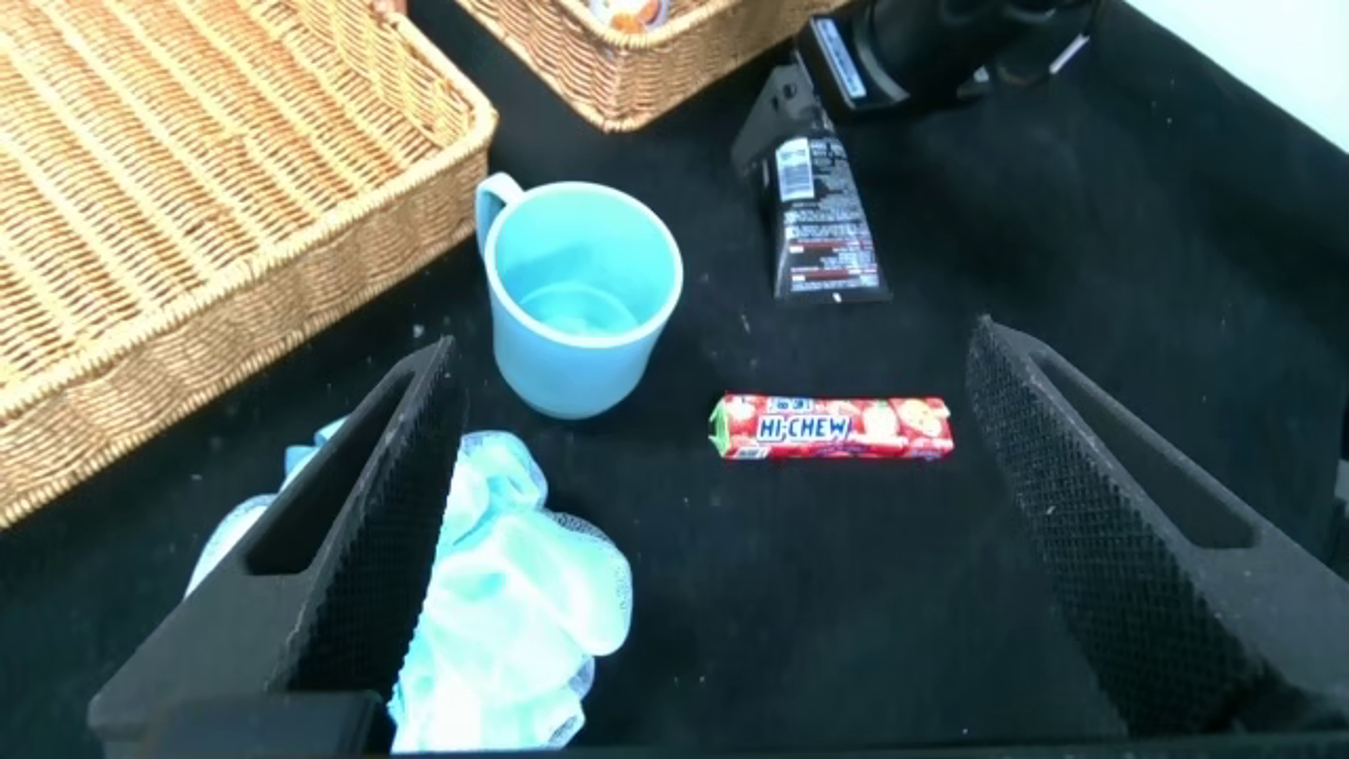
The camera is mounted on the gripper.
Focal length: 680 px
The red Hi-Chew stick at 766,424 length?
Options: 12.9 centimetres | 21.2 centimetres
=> 12.9 centimetres
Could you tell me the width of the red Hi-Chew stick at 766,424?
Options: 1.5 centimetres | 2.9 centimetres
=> 2.9 centimetres
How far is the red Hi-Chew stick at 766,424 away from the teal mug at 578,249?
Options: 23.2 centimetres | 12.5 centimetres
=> 12.5 centimetres
